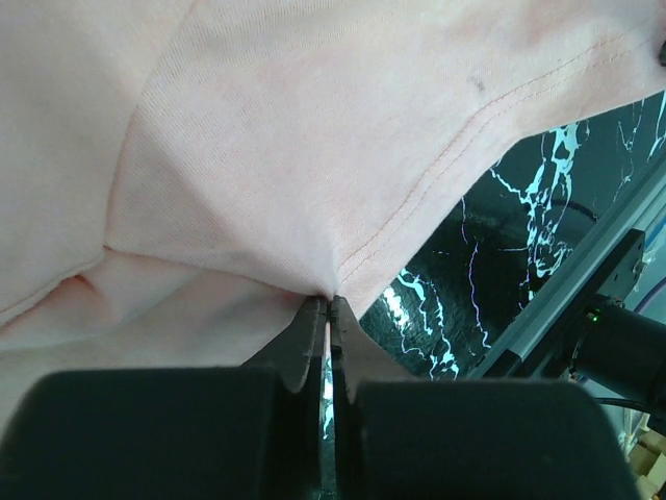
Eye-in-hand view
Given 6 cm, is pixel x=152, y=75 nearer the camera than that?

No.

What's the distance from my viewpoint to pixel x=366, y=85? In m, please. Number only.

0.129

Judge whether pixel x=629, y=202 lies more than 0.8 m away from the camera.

No.

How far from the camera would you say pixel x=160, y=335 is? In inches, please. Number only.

4.5

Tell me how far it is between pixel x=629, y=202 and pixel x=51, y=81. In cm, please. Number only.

38.4

